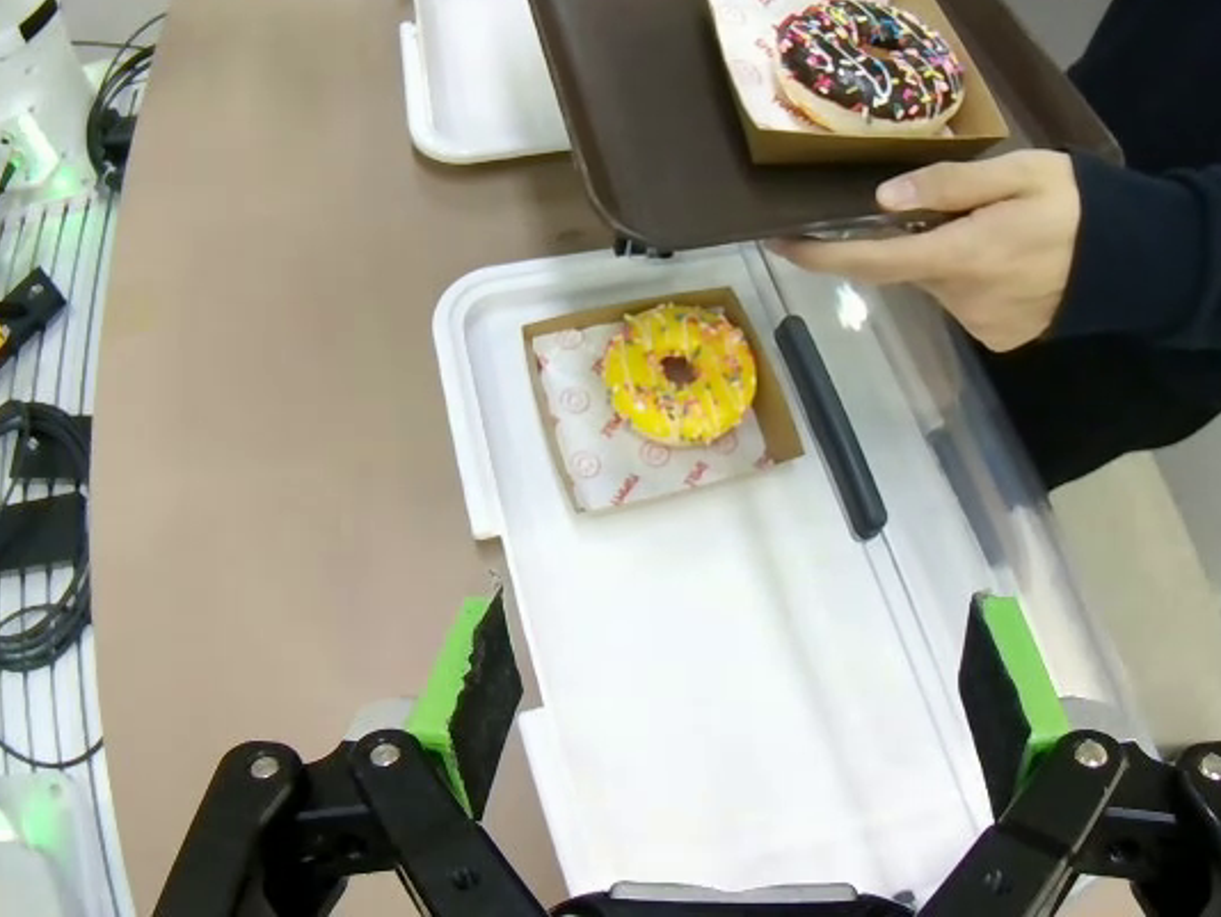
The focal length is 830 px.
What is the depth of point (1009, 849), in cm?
7.7
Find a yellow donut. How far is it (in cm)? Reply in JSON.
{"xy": [677, 367], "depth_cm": 50.6}
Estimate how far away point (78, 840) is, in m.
0.405
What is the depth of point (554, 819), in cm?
36.9
